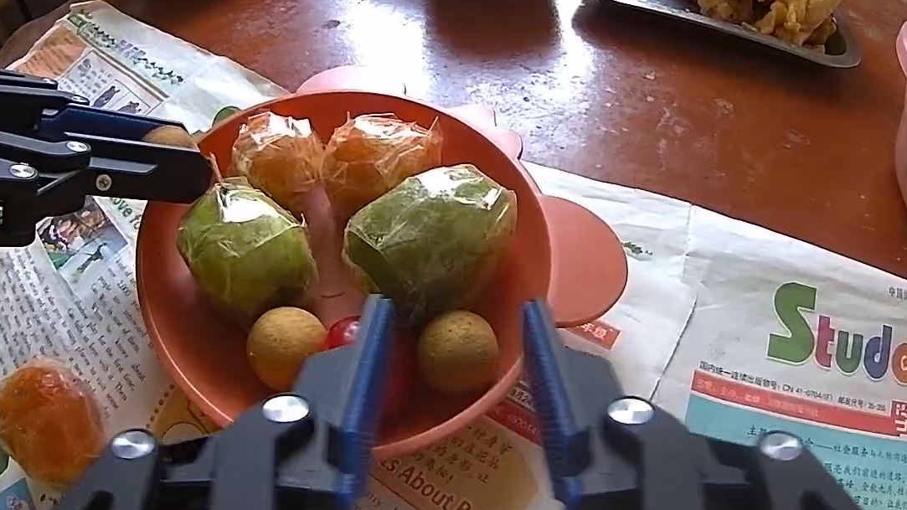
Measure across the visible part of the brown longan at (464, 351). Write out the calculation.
Real size ≈ 2.2 cm
Opposite edges: (416, 362), (498, 345)
Size in the image = √((498 - 416)² + (362 - 345)²) = 84 px
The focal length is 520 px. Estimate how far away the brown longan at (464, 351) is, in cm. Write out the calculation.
Distance = focal length × real size / size in the image = 520 × 2.2 / 84 = 13.6 cm
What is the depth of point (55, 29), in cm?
35.6
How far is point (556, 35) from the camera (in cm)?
29.5
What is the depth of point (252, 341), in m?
0.138
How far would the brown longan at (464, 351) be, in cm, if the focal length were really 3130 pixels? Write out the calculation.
Distance = focal length × real size / size in the image = 3130 × 2.2 / 84 = 82.0 cm
